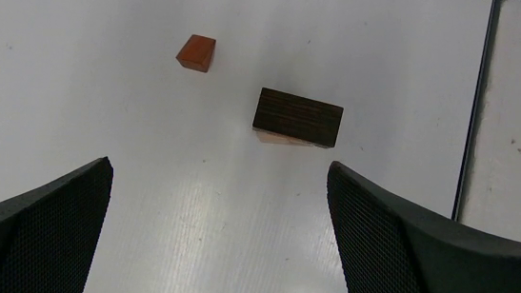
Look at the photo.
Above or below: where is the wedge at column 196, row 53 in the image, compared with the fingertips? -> Above
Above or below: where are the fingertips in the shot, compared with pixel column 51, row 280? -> Above
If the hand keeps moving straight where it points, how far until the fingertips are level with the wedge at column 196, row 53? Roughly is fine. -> 0.24 meters
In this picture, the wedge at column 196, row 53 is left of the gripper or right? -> Left
